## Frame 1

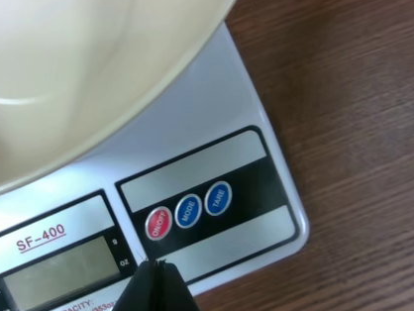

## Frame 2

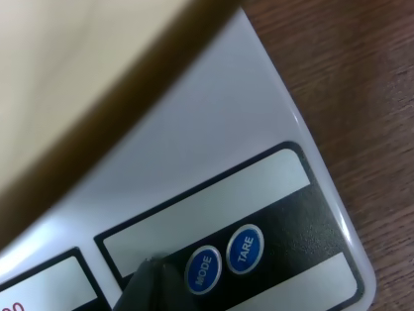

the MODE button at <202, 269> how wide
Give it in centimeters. 1.1 cm
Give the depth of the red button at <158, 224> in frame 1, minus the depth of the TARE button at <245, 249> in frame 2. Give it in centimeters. 4.4 cm
